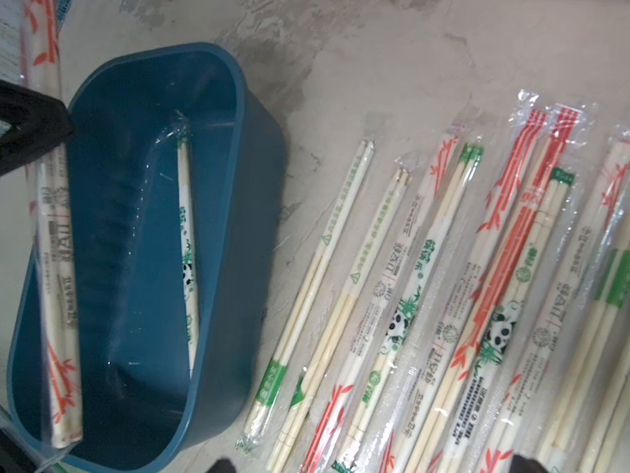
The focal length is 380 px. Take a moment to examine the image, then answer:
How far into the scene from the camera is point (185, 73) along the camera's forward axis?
0.969 ft

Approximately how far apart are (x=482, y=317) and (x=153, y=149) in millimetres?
299

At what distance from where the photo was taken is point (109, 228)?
335 millimetres

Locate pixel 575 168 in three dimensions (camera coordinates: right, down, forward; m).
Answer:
(0.146, -0.036, 0.200)

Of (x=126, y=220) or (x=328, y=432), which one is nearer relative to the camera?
(x=328, y=432)

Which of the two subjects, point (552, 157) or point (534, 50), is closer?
point (552, 157)

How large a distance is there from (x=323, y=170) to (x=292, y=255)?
0.06 metres

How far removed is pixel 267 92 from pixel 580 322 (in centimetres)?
27.0

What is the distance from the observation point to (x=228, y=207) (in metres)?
0.23

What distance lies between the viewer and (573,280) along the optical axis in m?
0.18

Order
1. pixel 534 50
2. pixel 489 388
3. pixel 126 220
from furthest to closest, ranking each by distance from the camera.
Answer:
1. pixel 126 220
2. pixel 534 50
3. pixel 489 388

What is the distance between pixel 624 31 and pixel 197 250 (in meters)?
0.31

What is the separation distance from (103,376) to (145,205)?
0.436ft

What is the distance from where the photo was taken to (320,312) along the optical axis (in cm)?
25.7

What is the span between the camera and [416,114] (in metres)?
0.26

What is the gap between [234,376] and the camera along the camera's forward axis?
24.3 centimetres

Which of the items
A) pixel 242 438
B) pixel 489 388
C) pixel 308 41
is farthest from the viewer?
pixel 308 41

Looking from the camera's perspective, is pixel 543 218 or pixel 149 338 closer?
pixel 543 218

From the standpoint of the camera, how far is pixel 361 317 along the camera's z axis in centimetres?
24.3

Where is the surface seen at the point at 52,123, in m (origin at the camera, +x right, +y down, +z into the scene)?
(-0.111, -0.044, 0.191)

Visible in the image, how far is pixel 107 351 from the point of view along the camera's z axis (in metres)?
0.33

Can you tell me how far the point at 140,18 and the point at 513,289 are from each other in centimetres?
42.5

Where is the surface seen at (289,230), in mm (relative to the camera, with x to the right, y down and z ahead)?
(-16, -3, 285)
